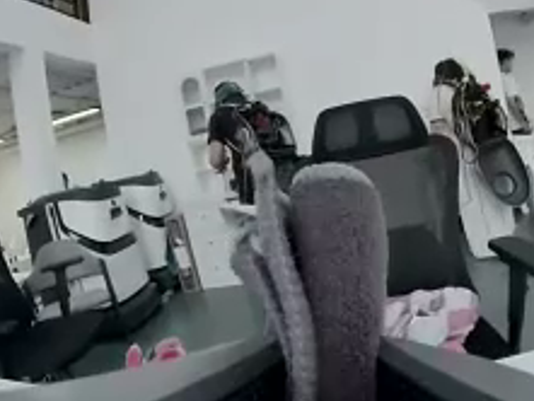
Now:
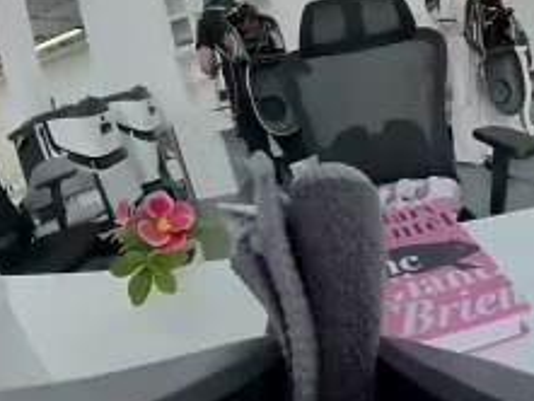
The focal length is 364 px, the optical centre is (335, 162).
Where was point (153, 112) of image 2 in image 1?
[164, 198]
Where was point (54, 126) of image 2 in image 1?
[64, 208]
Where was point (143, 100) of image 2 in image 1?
[155, 185]
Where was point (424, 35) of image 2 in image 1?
[435, 141]
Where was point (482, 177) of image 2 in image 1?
[495, 273]
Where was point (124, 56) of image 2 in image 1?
[139, 140]
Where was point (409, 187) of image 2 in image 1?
[424, 299]
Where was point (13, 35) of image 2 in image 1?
[31, 109]
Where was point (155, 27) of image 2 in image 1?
[172, 114]
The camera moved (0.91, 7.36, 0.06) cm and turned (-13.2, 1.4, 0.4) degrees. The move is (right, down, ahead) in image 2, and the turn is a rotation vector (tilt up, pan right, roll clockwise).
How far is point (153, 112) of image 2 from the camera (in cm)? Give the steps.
Same point in image 1: (164, 198)
Lens distortion: too large to triangulate
Depth by eye ≈ 314.4 cm
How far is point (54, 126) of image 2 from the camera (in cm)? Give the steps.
Same point in image 1: (64, 208)
Lens distortion: too large to triangulate
Depth by eye ≈ 209.7 cm
